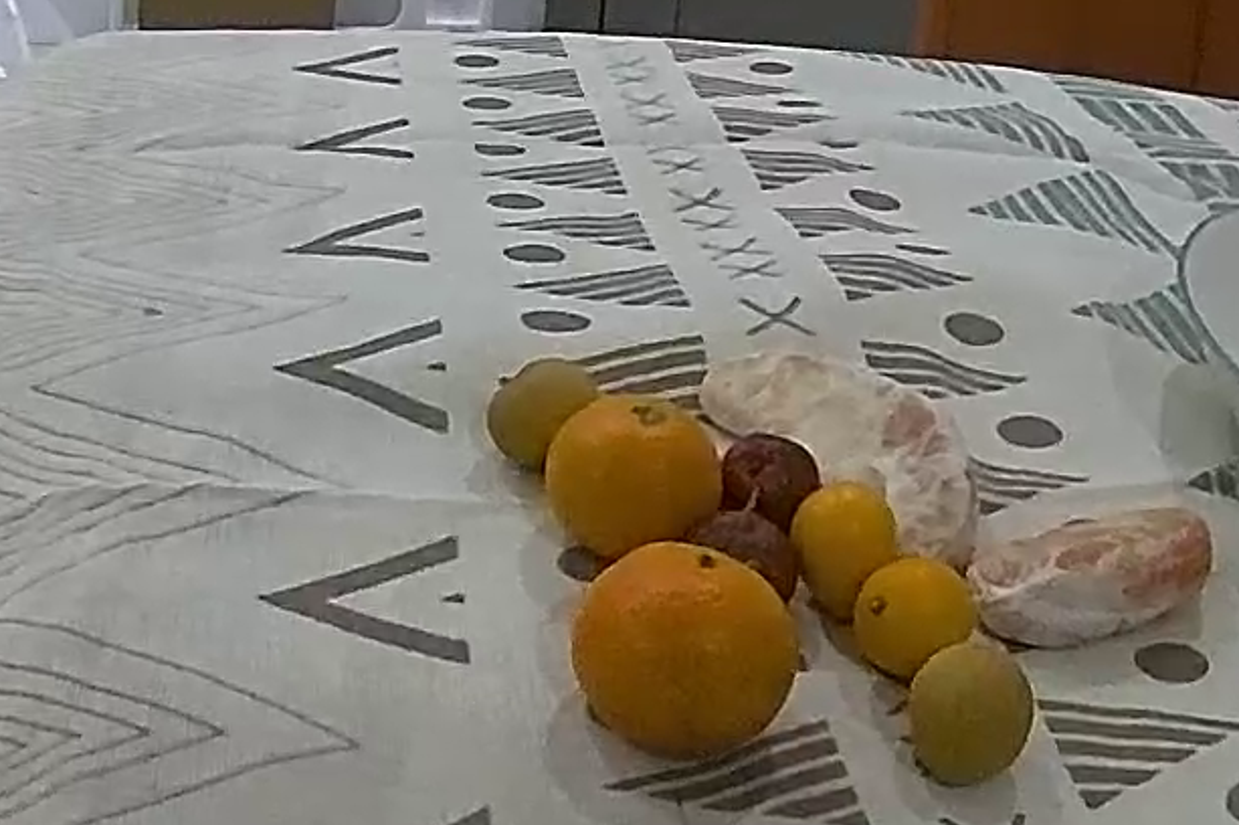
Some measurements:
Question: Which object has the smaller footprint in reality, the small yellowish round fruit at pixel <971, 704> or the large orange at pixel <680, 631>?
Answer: The small yellowish round fruit

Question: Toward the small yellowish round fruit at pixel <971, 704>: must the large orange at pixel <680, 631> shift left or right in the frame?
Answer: Right

